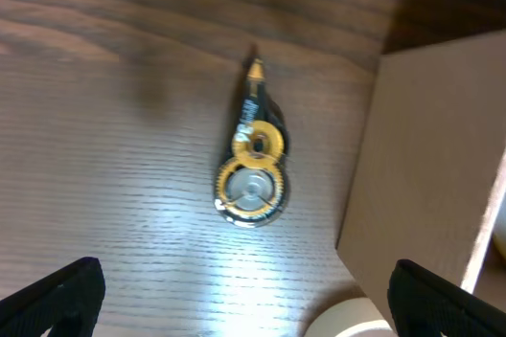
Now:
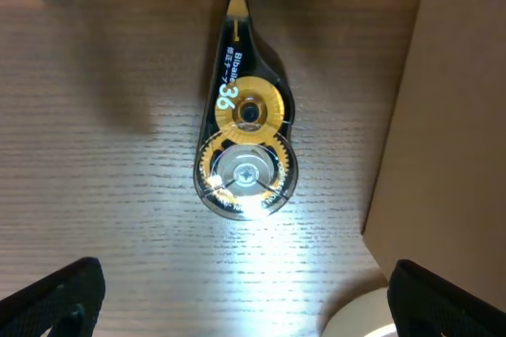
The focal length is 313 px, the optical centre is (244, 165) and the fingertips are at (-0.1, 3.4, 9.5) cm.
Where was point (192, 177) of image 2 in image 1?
[210, 192]
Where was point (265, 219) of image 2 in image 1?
[261, 231]
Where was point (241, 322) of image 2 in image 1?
[234, 324]
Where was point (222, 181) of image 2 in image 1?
[233, 195]
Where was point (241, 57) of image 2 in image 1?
[257, 108]
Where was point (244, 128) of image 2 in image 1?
[253, 156]
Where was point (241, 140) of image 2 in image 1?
[250, 164]
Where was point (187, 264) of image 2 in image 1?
[193, 267]
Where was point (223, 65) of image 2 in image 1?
[242, 111]
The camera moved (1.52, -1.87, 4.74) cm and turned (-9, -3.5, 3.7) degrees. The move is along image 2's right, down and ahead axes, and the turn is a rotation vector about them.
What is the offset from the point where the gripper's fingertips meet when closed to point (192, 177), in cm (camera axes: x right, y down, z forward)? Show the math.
Match in image 1: (210, 192)
Lens distortion: small
With the camera's turn undone = (210, 192) rotated by (9, 3.5, -3.7) degrees = (230, 144)
Shift in x = 230 - 192 = 38 px
Pixels from centre = 230 - 244 = -14 px
Depth = (focal length × move right - pixels from centre × move ahead) / shift = (313 × 1.52 - (-14) × 4.74) / 38 = (475.76 - (-66.36)) / 38 = 542.12 / 38 = 14.3 cm
Right of the camera = (x - centre x) × depth / focal length = (192 - 244) × 14.3 / 313 = -2.4 cm
Down from the camera = (y - centre y) × depth / focal length = (177 - 165) × 14.3 / 313 = 0.5 cm
Offset = (right, down, depth) - fingertips = (-2.4, 0.5, 14.3) - (-0.1, 3.4, 9.5) = (-2.3, -2.9, 4.8) cm
Would closing now pinch that exact spot? no
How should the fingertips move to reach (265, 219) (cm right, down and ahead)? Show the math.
Match in image 1: (261, 231)
Lens distortion: small
With the camera's turn undone = (261, 231) rotated by (9, 3.5, -3.7) degrees = (282, 179)
Shift in y = 179 - 219 = -40 px
Pixels from centre = 179 - 165 = 14 px
Depth = (focal length × move down - pixels from centre × move ahead) / shift = (313 × (-1.87) - 14 × 4.74) / (-40) = (-585.31 - 66.36) / (-40) = -651.67 / (-40) = 16.3 cm
Right of the camera = (x - centre x) × depth / focal length = (265 - 244) × 16.3 / 313 = 1.1 cm
Down from the camera = (y - centre y) × depth / focal length = (219 - 165) × 16.3 / 313 = 2.8 cm
Offset = (right, down, depth) - fingertips = (1.1, 2.8, 16.3) - (-0.1, 3.4, 9.5) = (1.2, -0.6, 6.8) cm
Would closing now pinch that exact spot? no
